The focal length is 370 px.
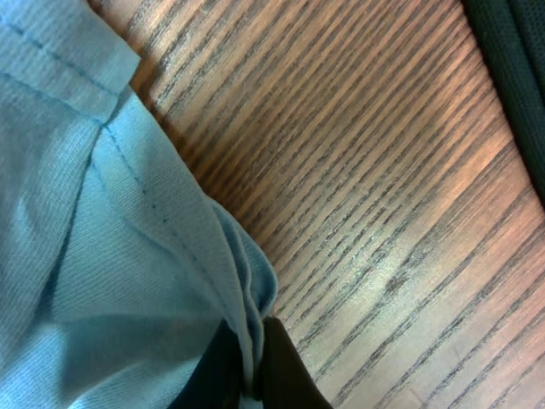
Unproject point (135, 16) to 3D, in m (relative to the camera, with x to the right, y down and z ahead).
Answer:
(-0.030, -0.041, 0.079)

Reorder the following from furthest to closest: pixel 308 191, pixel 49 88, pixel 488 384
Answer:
pixel 488 384
pixel 308 191
pixel 49 88

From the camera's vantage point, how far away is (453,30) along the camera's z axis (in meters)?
0.088

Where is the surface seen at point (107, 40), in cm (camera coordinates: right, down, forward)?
(-3.4, -3.4, 7.4)

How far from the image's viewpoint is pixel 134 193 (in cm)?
8.0

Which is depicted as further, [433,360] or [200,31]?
[433,360]

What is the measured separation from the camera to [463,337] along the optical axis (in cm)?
10.9

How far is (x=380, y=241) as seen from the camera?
0.098 meters

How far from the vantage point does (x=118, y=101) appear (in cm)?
7.7

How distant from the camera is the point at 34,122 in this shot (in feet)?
0.241

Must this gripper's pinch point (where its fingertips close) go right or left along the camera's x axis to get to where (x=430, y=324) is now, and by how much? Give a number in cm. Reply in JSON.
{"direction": "right", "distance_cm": 5.0}

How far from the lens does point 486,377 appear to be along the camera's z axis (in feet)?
0.370

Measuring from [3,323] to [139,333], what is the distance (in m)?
0.030

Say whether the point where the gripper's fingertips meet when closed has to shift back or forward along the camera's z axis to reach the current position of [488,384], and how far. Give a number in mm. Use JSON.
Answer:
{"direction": "forward", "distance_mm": 19}

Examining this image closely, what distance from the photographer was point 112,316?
0.283 feet

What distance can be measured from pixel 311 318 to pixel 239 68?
0.220ft

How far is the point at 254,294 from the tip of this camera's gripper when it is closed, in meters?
0.011

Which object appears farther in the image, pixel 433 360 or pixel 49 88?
pixel 433 360

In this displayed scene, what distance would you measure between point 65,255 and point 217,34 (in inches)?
2.42

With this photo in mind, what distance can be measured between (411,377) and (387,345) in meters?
0.014

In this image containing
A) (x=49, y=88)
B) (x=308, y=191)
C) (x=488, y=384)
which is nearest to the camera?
(x=49, y=88)

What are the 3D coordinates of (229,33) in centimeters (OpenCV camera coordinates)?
(-1.0, -3.8, 8.2)

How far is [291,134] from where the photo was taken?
0.089 meters

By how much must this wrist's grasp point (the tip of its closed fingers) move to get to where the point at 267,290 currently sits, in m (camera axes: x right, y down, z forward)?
(0.005, -0.012, 0.001)

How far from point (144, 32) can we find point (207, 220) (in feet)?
0.144

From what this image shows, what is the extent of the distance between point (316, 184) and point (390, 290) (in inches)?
1.43

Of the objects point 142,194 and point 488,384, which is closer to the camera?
point 142,194
